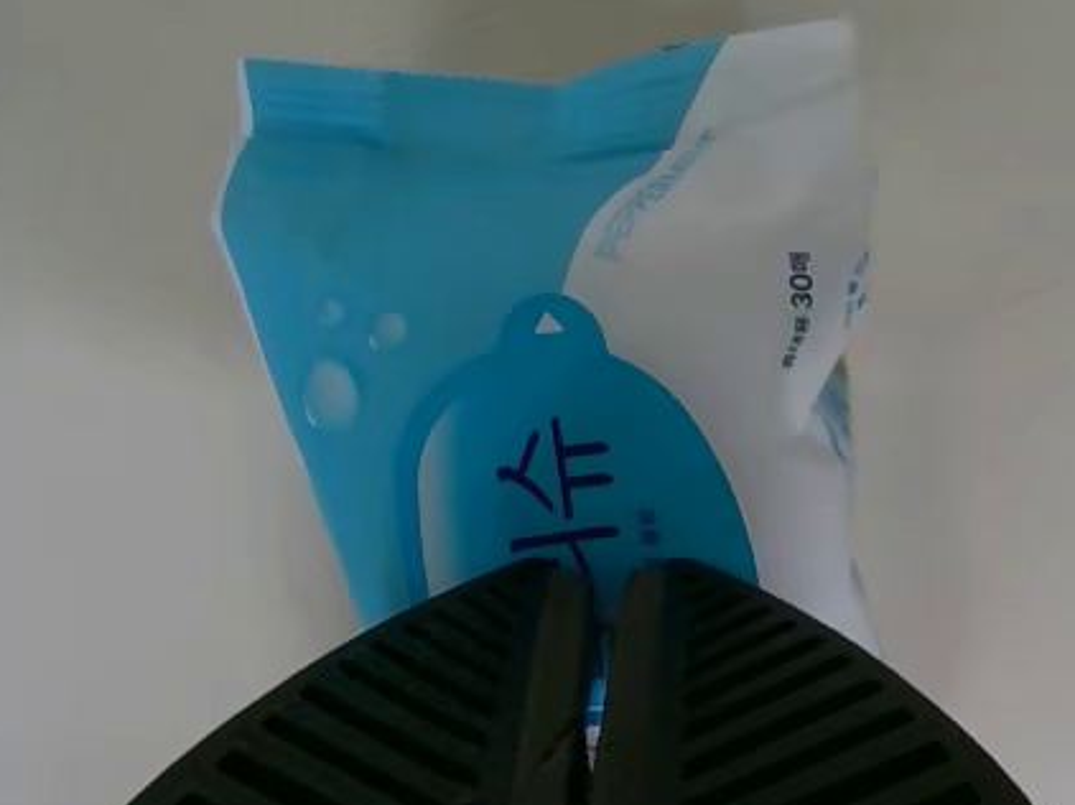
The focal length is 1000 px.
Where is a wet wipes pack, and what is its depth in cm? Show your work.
Location: (554, 312)
Opposite edges: (259, 338), (847, 334)
Size in the image = √((847 - 259)² + (338 - 334)²) = 588 px
True size ≈ 7.1 cm
Depth = focal length × true size / size in the image = 1000 × 7.1 / 588 = 12.1 cm
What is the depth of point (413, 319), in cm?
11.8
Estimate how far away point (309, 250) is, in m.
0.117
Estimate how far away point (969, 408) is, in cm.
17.2
